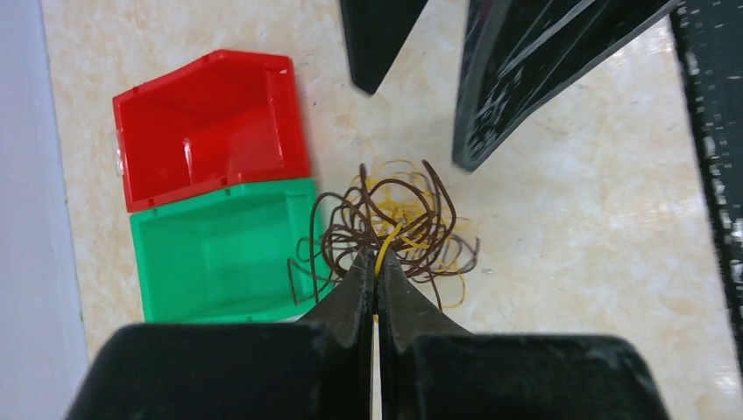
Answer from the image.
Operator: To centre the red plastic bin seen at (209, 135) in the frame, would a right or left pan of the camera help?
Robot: left
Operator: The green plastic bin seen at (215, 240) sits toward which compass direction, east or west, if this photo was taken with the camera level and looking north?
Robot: west
